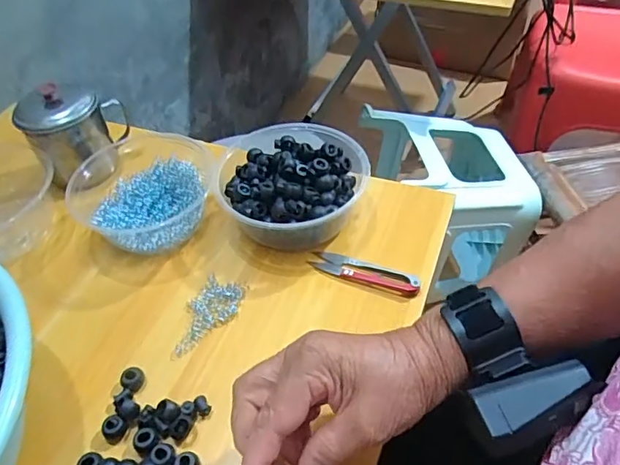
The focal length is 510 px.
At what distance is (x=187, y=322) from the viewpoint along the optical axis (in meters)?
0.433

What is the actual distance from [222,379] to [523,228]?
0.662 metres

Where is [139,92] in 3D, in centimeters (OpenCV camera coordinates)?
(-30.0, -24.6, 89.9)

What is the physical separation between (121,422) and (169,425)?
0.037 m

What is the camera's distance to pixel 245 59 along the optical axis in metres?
1.246

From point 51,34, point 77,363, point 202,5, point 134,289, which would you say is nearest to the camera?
point 77,363

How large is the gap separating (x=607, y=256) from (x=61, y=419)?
0.391m

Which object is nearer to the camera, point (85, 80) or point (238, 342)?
point (238, 342)

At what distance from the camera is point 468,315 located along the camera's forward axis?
30.5 cm

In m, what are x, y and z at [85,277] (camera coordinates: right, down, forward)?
(-0.209, 0.042, 0.476)

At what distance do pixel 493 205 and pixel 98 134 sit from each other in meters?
0.608

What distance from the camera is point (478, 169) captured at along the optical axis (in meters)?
1.025

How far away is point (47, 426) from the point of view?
383mm

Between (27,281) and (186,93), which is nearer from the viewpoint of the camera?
(27,281)

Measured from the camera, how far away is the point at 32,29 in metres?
0.679

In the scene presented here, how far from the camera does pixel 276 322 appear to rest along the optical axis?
17.45 inches

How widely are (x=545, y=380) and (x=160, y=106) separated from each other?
2.807 ft

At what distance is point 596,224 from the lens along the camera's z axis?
30.4 centimetres

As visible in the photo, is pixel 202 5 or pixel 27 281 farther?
pixel 202 5

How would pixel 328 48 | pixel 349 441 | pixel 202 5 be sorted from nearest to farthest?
pixel 349 441 → pixel 202 5 → pixel 328 48

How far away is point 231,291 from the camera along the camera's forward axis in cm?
45.0

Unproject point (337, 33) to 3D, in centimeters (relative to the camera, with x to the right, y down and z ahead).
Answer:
(8.9, -64.3, 165.9)

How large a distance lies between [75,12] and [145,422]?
0.629 meters
